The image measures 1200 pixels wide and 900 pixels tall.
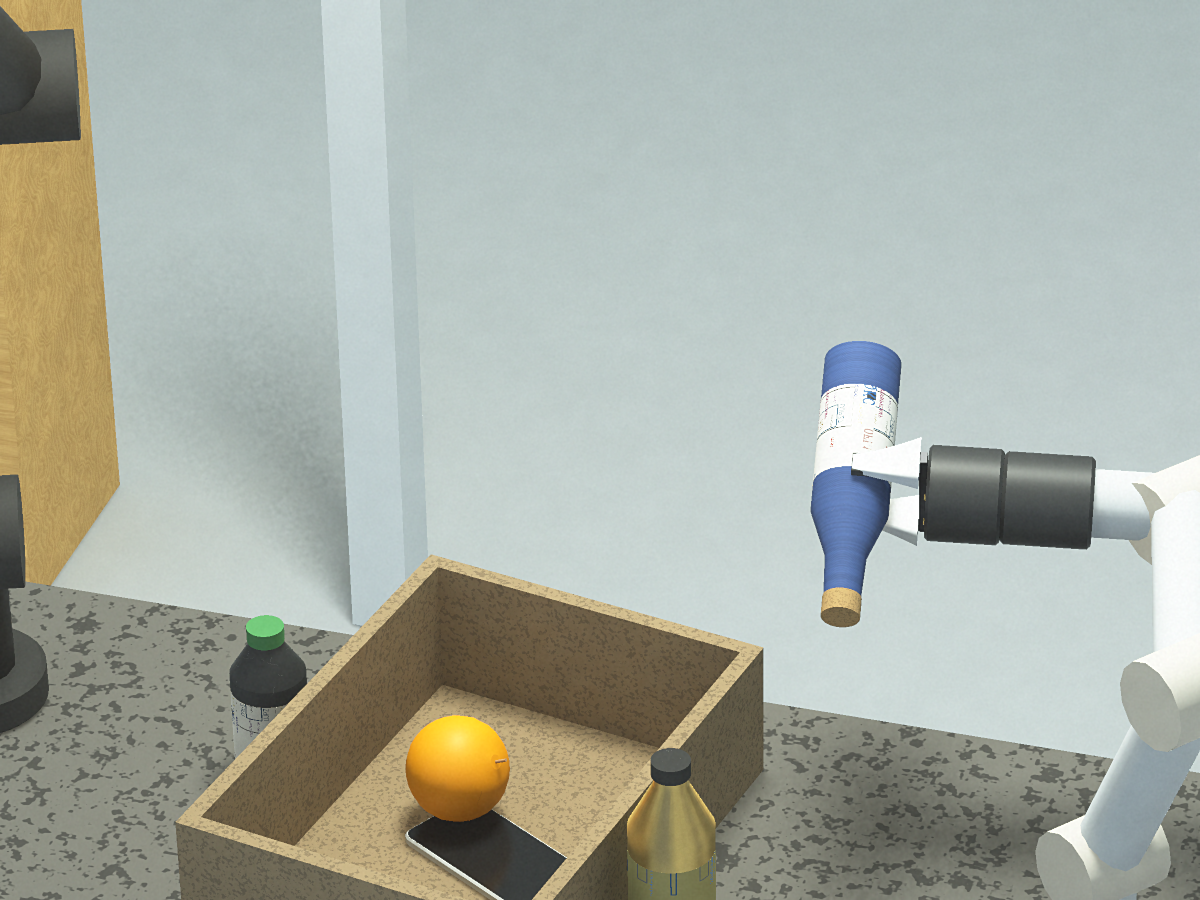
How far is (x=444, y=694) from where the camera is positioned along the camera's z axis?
4.19m

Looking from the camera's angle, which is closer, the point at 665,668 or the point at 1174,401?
the point at 665,668

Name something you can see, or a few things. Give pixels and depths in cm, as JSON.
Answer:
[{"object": "bottle", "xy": [671, 836], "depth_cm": 378.5}]

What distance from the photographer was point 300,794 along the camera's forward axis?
4010 mm

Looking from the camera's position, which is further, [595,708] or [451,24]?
[451,24]

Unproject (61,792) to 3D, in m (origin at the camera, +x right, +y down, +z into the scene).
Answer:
(-0.431, 0.274, 4.092)

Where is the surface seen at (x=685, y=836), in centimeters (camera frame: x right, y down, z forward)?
(6.3, 28.6, 378.7)

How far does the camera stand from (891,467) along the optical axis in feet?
12.69

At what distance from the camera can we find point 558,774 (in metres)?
4.10

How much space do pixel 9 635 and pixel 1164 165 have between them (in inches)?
103.28

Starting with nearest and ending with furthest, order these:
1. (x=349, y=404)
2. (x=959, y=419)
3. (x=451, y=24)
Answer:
(x=349, y=404)
(x=959, y=419)
(x=451, y=24)

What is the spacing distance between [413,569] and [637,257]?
0.82 meters

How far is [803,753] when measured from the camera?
412.0 cm

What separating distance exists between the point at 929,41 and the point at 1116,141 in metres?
0.35

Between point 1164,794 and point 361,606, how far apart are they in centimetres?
204.8

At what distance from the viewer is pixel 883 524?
388.9 centimetres

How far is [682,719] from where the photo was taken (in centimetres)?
409.7

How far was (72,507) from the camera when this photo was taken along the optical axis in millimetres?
5716
